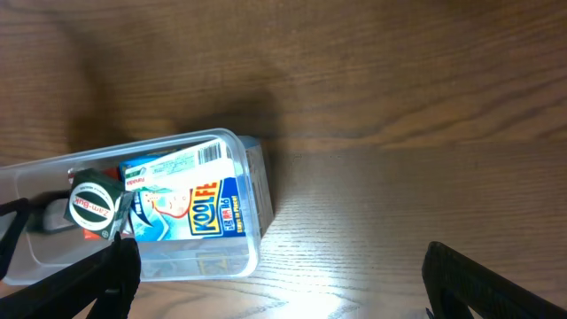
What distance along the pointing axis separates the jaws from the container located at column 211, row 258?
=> 166mm.
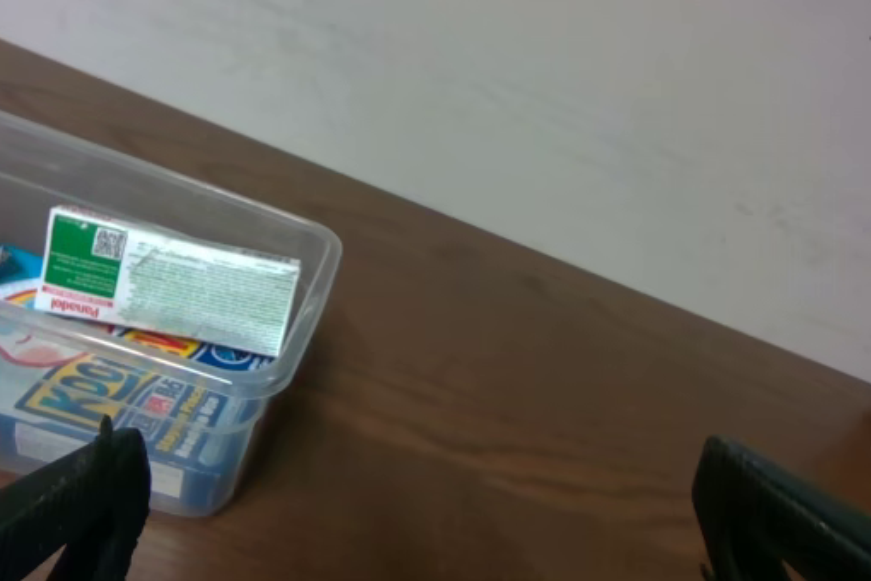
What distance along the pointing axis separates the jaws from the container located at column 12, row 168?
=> 208mm.
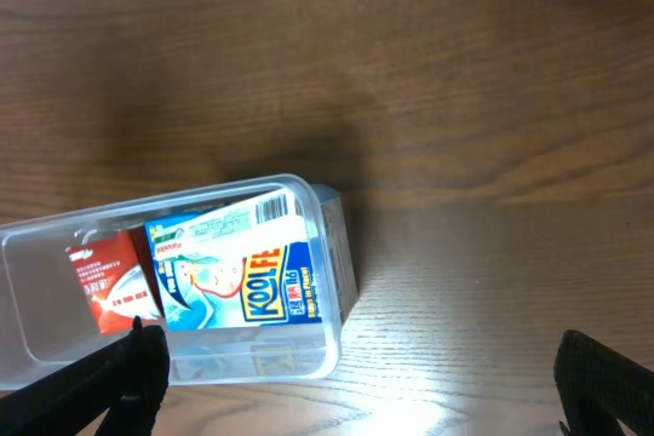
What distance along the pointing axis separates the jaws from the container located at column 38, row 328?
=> 208mm.
